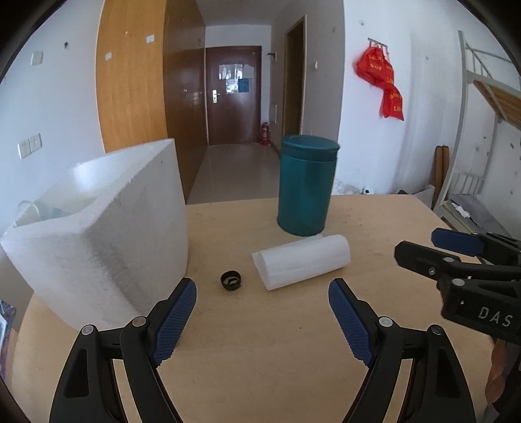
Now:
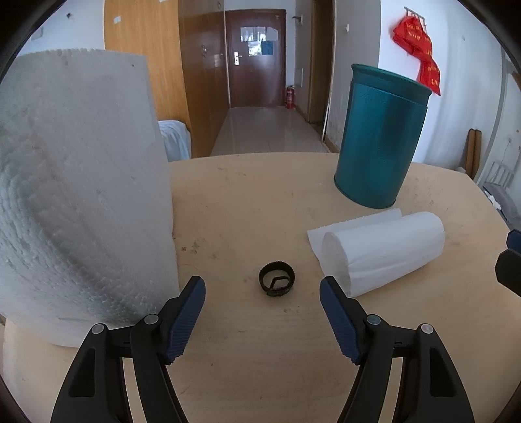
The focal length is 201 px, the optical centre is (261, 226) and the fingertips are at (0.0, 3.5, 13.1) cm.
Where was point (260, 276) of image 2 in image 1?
[221, 279]
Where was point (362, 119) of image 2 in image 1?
[289, 178]
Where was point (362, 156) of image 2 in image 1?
[291, 202]
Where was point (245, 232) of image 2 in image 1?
[213, 255]
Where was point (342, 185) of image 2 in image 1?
[281, 222]
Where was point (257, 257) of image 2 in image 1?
[219, 269]
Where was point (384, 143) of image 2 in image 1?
[304, 193]
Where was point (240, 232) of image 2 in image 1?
[210, 256]
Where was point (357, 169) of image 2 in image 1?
[288, 211]
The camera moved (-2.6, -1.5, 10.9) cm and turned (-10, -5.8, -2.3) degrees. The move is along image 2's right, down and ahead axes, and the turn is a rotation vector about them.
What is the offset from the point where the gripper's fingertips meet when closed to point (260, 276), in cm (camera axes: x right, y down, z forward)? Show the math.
Match in image 1: (221, 279)
Lens distortion: small
Without the rotation = (221, 279) rotated by (10, 5.8, 2.3) degrees = (241, 241)
Disparity in y = 241 - 276 = -35 px
Pixels from centre = 241 - 226 = 15 px
Depth = (focal length × move down - pixels from centre × move ahead) / disparity = (201 × (-1.5) - 15 × 10.9) / (-35) = (-301.5 - 163.5) / (-35) = -465 / (-35) = 13.3 cm
Right of the camera = (x - centre x) × depth / focal length = (260 - 261) × 13.3 / 201 = -0.1 cm
Down from the camera = (y - centre y) × depth / focal length = (276 - 226) × 13.3 / 201 = 3.3 cm
Offset = (right, down, depth) - fingertips = (-0.1, 3.3, 13.3) - (0.0, 3.5, 13.1) = (-0.1, -0.2, 0.2) cm
If I closed now, would that point be between the fingertips? yes
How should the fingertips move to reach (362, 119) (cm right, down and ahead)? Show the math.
Match in image 1: (289, 178)
Lens distortion: too large to triangulate
Estimated depth ≈ 15.2 cm
Right of the camera ≈ 9.5 cm
Down from the camera ≈ -10.0 cm
Offset = (right, down, depth) - fingertips = (9.5, -10.0, 15.2) - (0.0, 3.5, 13.1) = (9.5, -13.5, 2.1) cm
If I closed now, would that point be between the fingertips? no
